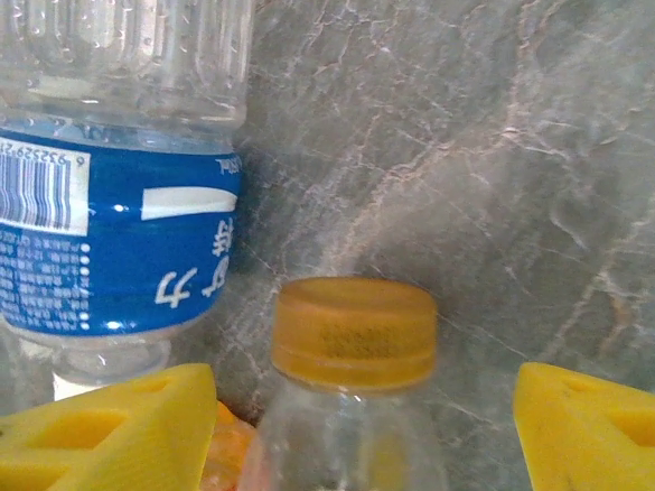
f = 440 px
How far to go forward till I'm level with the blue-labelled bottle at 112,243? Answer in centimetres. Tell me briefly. Still 1.9 centimeters.
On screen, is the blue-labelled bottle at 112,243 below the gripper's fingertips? No.
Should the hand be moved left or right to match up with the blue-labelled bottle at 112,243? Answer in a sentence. For the blue-labelled bottle at 112,243, it's left.
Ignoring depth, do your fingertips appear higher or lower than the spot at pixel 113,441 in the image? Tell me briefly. The fingertips are higher in the image.
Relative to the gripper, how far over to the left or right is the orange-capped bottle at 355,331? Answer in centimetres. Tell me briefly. Should be 0.2 centimeters left.
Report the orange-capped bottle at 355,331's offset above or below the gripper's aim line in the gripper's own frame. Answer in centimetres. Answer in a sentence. Moving 1.2 centimeters up aligns it.
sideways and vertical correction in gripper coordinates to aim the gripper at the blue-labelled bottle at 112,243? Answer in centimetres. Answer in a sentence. It's 5.8 centimeters left and 2.4 centimeters up.
